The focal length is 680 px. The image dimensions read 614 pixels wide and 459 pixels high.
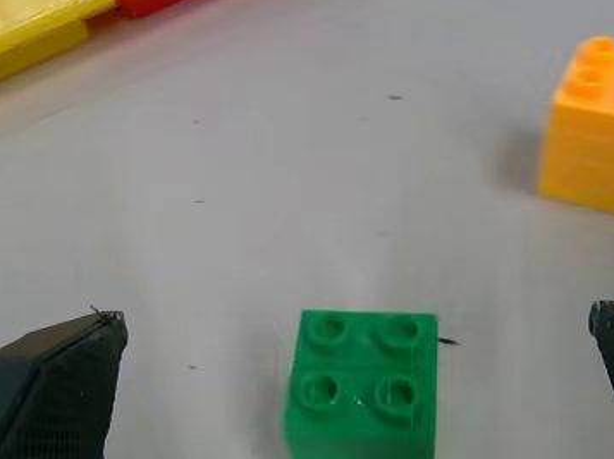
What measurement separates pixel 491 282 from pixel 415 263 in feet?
0.075

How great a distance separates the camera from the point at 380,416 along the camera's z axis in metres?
0.132

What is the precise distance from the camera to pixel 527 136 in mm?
235

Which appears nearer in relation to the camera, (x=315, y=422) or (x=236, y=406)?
(x=315, y=422)

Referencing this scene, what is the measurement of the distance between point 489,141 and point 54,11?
179 millimetres

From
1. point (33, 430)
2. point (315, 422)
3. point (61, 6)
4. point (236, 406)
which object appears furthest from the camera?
point (61, 6)

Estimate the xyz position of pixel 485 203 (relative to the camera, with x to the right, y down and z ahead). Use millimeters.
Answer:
(57, -8, 219)

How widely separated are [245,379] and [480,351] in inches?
2.56

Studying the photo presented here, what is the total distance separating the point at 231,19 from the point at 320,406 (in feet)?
0.748

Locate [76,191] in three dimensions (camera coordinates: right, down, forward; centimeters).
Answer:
(-8.4, -1.4, 25.0)

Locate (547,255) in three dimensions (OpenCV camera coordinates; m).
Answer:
(0.073, 0.008, 0.205)

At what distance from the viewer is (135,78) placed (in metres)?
0.296

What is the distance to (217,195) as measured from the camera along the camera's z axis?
0.236 m

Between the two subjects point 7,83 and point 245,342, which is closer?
point 245,342

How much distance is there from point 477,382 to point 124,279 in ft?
0.368

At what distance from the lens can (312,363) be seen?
14.2cm

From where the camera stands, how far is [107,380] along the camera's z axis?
9.3cm

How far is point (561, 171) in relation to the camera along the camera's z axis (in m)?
0.204

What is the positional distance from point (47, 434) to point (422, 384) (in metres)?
0.084

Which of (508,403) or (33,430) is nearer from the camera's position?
(33,430)

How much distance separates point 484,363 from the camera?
0.181 metres

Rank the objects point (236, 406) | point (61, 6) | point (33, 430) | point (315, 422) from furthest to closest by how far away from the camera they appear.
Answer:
point (61, 6), point (236, 406), point (315, 422), point (33, 430)

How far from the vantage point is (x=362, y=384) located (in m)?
0.138
